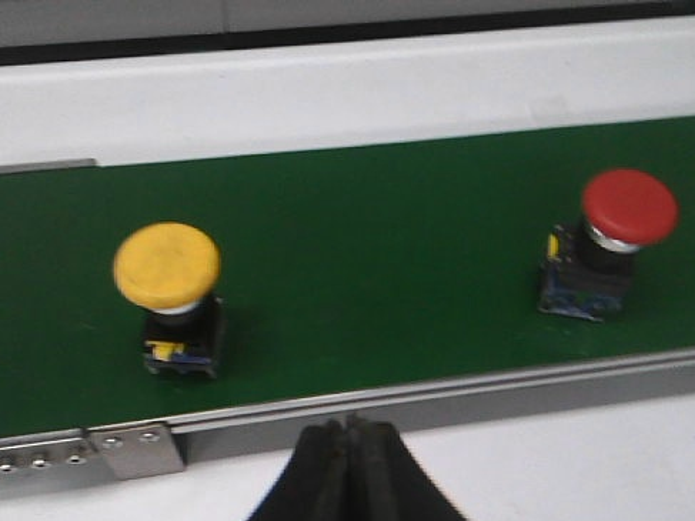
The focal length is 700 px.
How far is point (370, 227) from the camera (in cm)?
36.6
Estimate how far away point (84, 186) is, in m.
0.369
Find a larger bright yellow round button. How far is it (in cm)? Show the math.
Location: (166, 264)
Edges: (113, 266), (219, 266)
Size in the image = 219 - 113 = 106 px
Physical size ≈ 4.1 cm
Depth = focal length × physical size / size in the image = 700 × 4.1 / 106 = 27.1 cm
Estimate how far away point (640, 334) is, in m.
0.341
